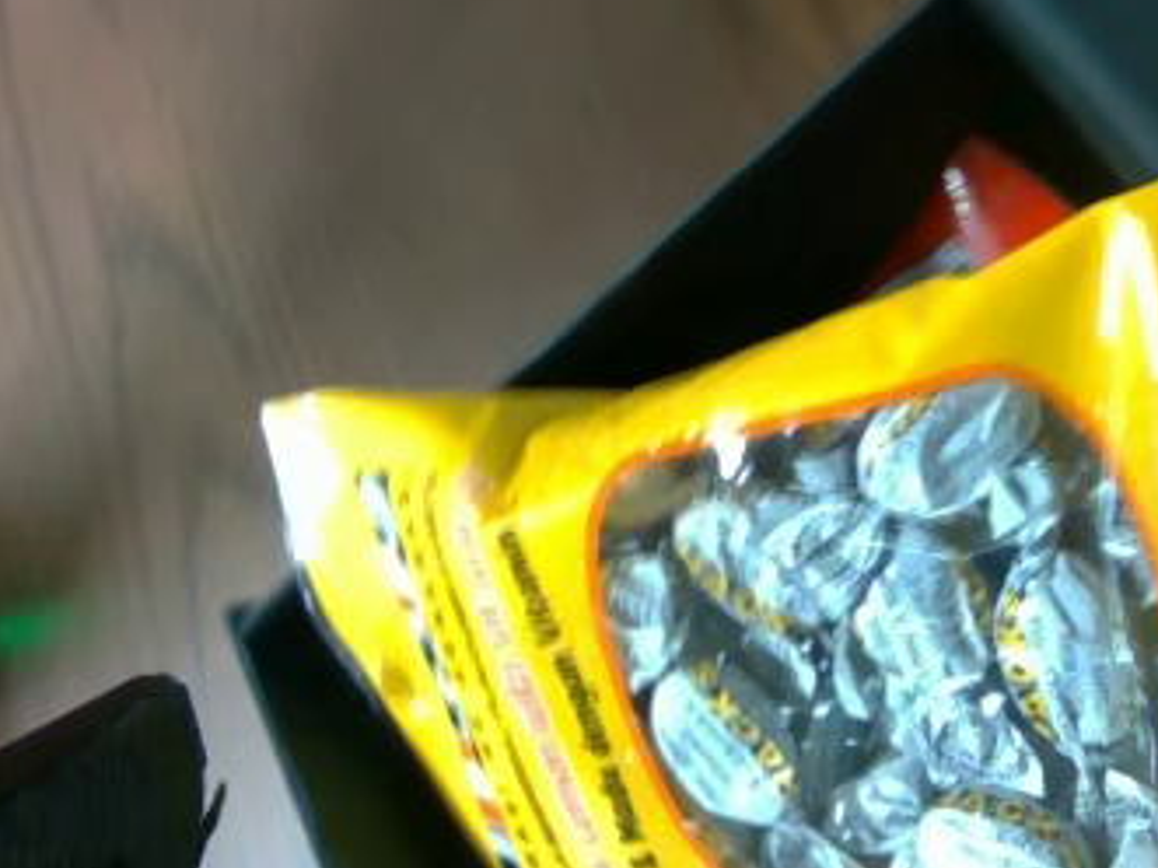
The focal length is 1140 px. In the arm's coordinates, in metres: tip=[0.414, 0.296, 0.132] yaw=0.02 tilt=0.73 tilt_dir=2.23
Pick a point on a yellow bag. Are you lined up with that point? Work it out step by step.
Yellow bag: pixel (848, 649)
Going straight down, the gripper lands at: (955, 671)
Error right in the picture ≈ -0.015 m
Error up in the picture ≈ 0.002 m
Picture right, in the arm's axes = (cos(yaw), sin(yaw)) = (cos(0.02), sin(0.02)) = (1.000, 0.020)
Picture up, in the arm's axes = (-sin(yaw), cos(yaw)) = (-0.020, 1.000)
Move = error right × picture right + error up × picture up = -0.015 × (1.000, 0.020) + 0.002 × (-0.020, 1.000) = (-0.015, 0.002) m
New position = tip + move = (0.414, 0.296) + (-0.015, 0.002) = (0.399, 0.298) m
Length of the move = √((-0.015)² + 0.002²) = 0.015 m
Lined up (within 0.02 m)? 0.015 < 0.02, so yes
